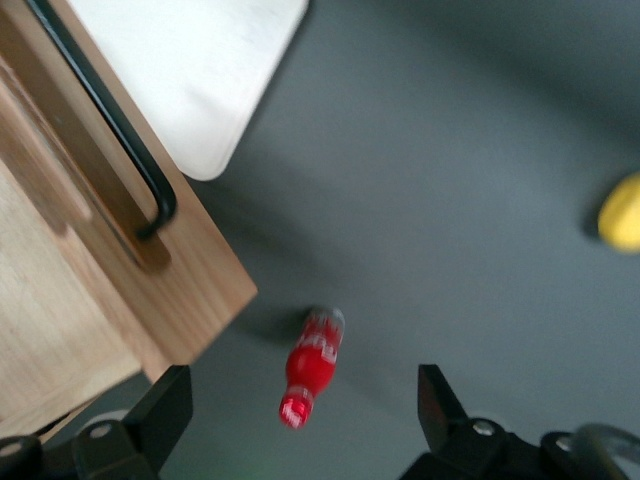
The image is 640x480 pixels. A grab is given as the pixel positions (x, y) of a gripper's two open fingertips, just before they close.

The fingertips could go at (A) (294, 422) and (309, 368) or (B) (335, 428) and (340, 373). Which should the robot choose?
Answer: A

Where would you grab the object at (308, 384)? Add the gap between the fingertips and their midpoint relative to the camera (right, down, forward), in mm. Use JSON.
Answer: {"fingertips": [[269, 412], [336, 387]], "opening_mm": 74, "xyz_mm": [-21, 153, 368]}

